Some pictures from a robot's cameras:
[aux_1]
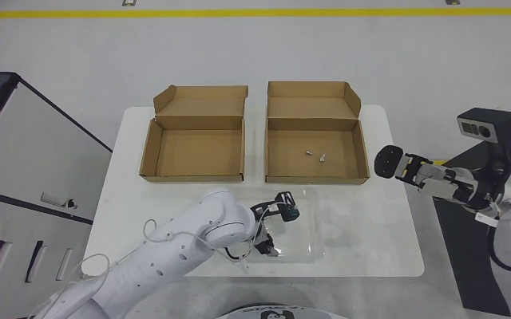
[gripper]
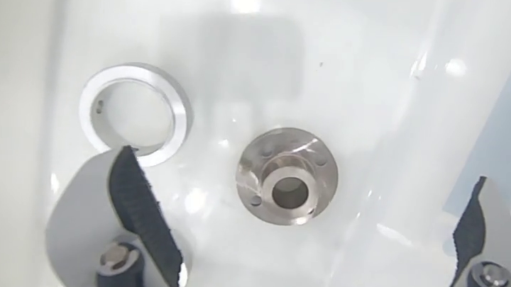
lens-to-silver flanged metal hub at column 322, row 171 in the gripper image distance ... 19.0 cm
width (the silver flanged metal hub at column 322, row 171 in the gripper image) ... 5.7 cm
